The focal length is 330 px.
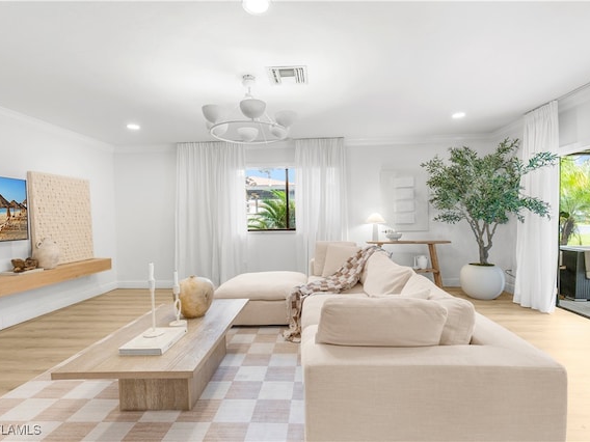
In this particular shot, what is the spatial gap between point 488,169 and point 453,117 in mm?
847

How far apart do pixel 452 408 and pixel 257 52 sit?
2572mm

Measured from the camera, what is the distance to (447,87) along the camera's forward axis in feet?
10.7

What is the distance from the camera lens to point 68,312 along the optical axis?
4286mm

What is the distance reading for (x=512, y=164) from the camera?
169 inches

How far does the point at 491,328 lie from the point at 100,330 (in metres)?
3.70

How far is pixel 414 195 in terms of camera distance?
5.39 m

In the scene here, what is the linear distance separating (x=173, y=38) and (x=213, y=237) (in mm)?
3535

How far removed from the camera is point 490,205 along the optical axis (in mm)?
4231

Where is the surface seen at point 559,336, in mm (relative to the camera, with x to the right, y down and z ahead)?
(2559, 1120, 3106)

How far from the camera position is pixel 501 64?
2.77m

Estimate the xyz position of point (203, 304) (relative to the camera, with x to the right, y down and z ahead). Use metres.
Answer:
(-0.71, 0.65, 2.56)

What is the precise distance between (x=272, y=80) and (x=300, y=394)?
260 cm

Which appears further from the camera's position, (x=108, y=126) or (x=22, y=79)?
(x=108, y=126)

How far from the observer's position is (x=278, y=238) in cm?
562

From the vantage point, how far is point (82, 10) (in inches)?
79.7

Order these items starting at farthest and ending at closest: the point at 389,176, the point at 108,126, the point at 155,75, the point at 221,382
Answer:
the point at 389,176 > the point at 108,126 > the point at 155,75 > the point at 221,382

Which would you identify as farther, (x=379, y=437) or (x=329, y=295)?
(x=329, y=295)

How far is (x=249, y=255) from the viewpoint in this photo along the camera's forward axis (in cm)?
559

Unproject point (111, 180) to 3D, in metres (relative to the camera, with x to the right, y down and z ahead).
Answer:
(-3.18, -0.71, 5.74)

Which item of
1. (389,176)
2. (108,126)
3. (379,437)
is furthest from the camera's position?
(389,176)

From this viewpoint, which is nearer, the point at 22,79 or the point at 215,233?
the point at 22,79

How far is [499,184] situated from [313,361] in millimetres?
3960
